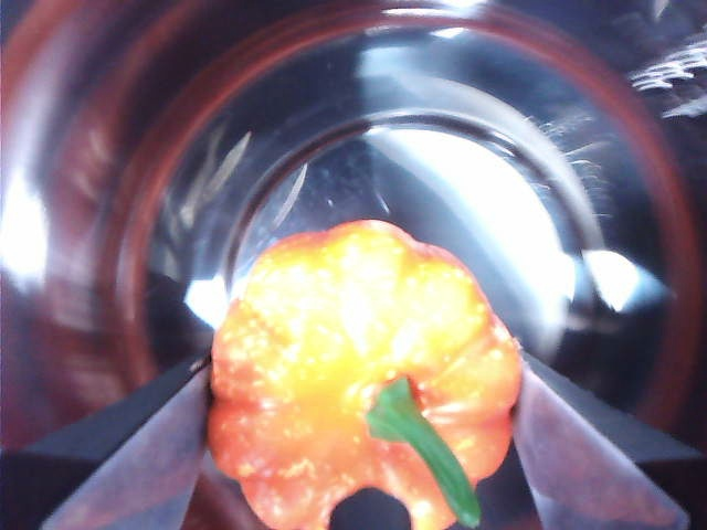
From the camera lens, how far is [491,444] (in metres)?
0.107

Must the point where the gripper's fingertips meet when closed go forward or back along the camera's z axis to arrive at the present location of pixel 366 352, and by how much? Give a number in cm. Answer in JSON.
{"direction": "back", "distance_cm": 3.6}

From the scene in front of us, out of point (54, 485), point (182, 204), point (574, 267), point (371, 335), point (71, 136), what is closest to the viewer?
point (54, 485)

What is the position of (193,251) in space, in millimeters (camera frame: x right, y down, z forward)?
(-57, -4, 168)

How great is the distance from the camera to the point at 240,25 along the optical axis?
5.39 inches

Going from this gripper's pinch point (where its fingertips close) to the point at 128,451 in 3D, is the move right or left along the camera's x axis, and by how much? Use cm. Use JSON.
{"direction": "left", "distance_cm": 3.9}

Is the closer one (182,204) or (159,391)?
(159,391)

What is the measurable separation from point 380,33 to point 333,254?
87 millimetres

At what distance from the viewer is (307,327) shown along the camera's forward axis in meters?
0.099

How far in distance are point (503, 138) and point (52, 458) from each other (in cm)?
16.4

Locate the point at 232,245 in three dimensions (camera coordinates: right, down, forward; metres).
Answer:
(-0.046, -0.006, 0.177)

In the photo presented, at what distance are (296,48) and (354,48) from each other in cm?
1.8

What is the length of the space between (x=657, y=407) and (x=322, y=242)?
0.129m

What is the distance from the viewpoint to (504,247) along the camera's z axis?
7.50 inches

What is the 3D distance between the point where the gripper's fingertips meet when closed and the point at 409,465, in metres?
0.037

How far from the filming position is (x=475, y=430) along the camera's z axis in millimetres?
105

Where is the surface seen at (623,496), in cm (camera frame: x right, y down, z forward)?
(4.2, 3.7, 8.0)

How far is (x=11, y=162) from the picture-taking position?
0.115 m

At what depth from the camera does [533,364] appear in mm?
120

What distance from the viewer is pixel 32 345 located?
0.130 meters

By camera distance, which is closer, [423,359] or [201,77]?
[423,359]

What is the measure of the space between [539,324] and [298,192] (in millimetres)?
103

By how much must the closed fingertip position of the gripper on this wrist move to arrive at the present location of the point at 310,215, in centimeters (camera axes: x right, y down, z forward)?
(-1.9, -4.3, 4.9)

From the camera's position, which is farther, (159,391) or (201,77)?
(201,77)

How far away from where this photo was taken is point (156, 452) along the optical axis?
9.2 cm

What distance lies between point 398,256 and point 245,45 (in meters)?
0.084

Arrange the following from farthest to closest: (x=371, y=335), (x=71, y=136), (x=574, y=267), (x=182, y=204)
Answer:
1. (x=574, y=267)
2. (x=182, y=204)
3. (x=71, y=136)
4. (x=371, y=335)
